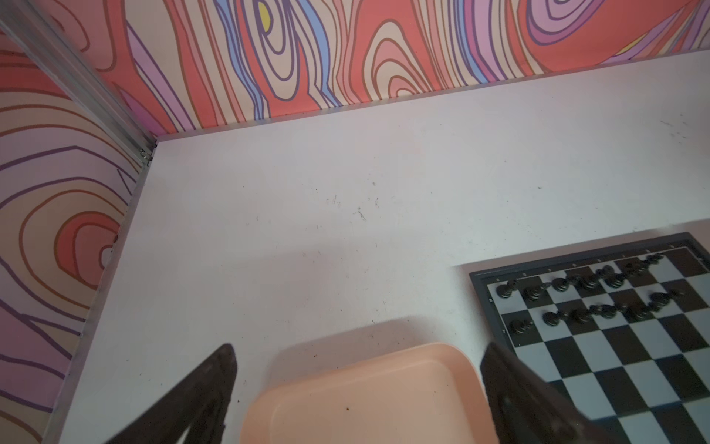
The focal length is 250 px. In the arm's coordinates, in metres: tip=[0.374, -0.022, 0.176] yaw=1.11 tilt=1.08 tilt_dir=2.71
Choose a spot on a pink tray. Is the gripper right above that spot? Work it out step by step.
Pink tray: at (408, 396)
Going straight down, the gripper lands at: (361, 389)
Offset right in the image ≈ 0.042 m
Offset up in the image ≈ -0.006 m
Image right, in the arm's axes = (cos(yaw), sin(yaw)) = (cos(1.11), sin(1.11)) = (0.445, 0.896)
Image up, in the arm's axes = (-sin(yaw), cos(yaw)) = (-0.896, 0.445)
Move = offset right × image right + offset up × image up = 0.042 × (0.445, 0.896) + (-0.006) × (-0.896, 0.445) = (0.024, 0.035) m
New position = tip + move = (0.374, -0.022) + (0.024, 0.035) = (0.398, 0.013) m
Distance to move = √(0.024² + 0.035²) = 0.042 m
Lined up (within 0.02 m)? 0.042 ≥ 0.02, so no
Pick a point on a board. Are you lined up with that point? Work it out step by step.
Board: at (629, 367)
Going straight down, the gripper lands at: (361, 389)
Offset right in the image ≈ 0.229 m
Offset up in the image ≈ 0.012 m
Image right, in the arm's axes = (cos(yaw), sin(yaw)) = (cos(1.11), sin(1.11)) = (0.445, 0.896)
Image up, in the arm's axes = (-sin(yaw), cos(yaw)) = (-0.896, 0.445)
Move = offset right × image right + offset up × image up = 0.229 × (0.445, 0.896) + 0.012 × (-0.896, 0.445) = (0.091, 0.211) m
New position = tip + move = (0.374, -0.022) + (0.091, 0.211) = (0.465, 0.189) m
Distance to move = √(0.091² + 0.211²) = 0.230 m
Lined up (within 0.02 m)? 0.230 ≥ 0.02, so no
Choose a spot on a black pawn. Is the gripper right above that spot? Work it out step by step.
Black pawn: at (504, 290)
Going straight down, the gripper lands at: (361, 389)
Offset right in the image ≈ 0.141 m
Offset up in the image ≈ 0.073 m
Image right, in the arm's axes = (cos(yaw), sin(yaw)) = (cos(1.11), sin(1.11)) = (0.445, 0.896)
Image up, in the arm's axes = (-sin(yaw), cos(yaw)) = (-0.896, 0.445)
Move = offset right × image right + offset up × image up = 0.141 × (0.445, 0.896) + 0.073 × (-0.896, 0.445) = (-0.003, 0.159) m
New position = tip + move = (0.374, -0.022) + (-0.003, 0.159) = (0.371, 0.137) m
Distance to move = √((-0.003)² + 0.159²) = 0.159 m
Lined up (within 0.02 m)? 0.159 ≥ 0.02, so no
